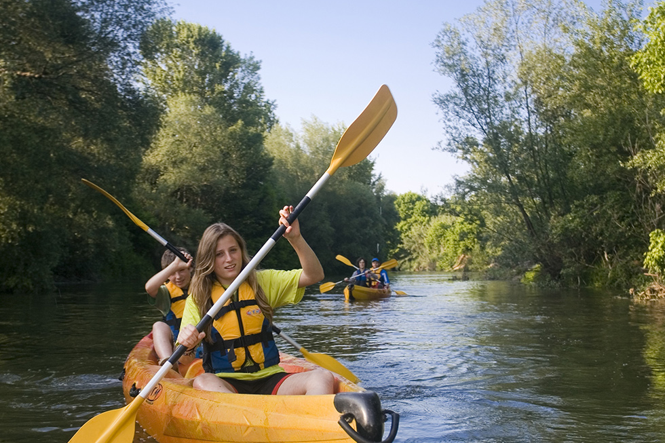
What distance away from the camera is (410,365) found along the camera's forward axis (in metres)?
7.05

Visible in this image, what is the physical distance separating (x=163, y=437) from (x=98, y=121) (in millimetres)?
10899

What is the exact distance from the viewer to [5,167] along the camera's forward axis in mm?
12929

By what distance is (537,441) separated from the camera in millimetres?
4165

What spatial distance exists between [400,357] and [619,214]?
37.8ft

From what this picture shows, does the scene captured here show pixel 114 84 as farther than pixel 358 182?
No

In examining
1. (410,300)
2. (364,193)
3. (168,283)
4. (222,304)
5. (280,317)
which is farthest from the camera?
(364,193)

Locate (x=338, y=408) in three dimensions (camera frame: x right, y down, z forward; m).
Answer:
(0.02, 0.70, 2.92)

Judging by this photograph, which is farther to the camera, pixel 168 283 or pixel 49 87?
pixel 49 87

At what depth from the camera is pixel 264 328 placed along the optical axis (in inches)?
156

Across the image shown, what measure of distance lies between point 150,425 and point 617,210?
15.1 metres

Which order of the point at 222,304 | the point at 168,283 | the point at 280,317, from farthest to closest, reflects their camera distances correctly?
1. the point at 280,317
2. the point at 168,283
3. the point at 222,304

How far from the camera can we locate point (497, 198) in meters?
20.7

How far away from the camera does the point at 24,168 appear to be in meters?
13.1

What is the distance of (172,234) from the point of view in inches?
1075

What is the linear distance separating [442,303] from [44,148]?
7.94 meters

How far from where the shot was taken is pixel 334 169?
4637mm

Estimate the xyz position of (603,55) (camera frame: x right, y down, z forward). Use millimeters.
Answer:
(5807, -3551, 17285)

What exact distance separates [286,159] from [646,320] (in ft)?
91.2

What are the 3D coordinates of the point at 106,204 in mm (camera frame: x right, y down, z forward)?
(-5112, -380, 17853)

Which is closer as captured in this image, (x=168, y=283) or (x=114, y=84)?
(x=168, y=283)

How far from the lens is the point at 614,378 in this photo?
607cm

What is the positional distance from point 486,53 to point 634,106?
4.62 m
